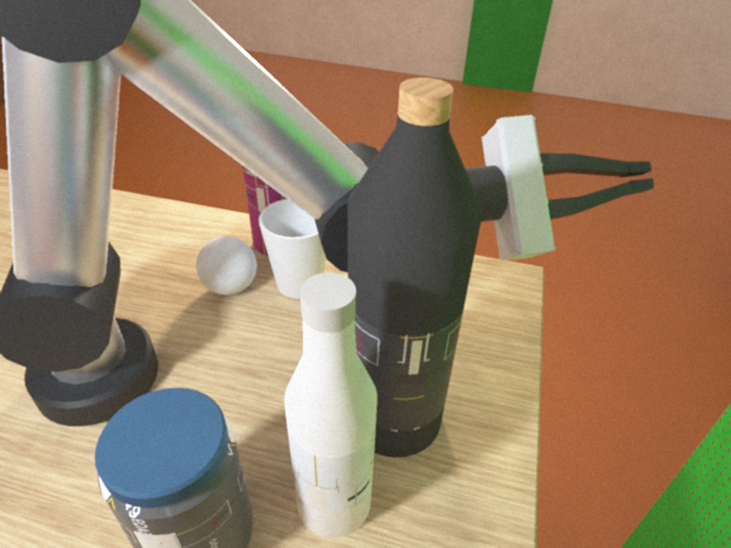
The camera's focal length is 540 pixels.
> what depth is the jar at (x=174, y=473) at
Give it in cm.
31.3 centimetres
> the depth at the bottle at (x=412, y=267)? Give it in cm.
33.1 centimetres
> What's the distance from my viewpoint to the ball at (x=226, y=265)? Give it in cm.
58.0 centimetres
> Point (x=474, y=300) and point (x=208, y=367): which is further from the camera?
Point (x=474, y=300)
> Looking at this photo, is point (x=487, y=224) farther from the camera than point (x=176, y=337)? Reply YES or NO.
YES
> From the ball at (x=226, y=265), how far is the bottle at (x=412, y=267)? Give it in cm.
30.7 centimetres
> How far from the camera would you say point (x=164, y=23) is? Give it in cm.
32.0 centimetres
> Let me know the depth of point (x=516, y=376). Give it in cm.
54.2 centimetres
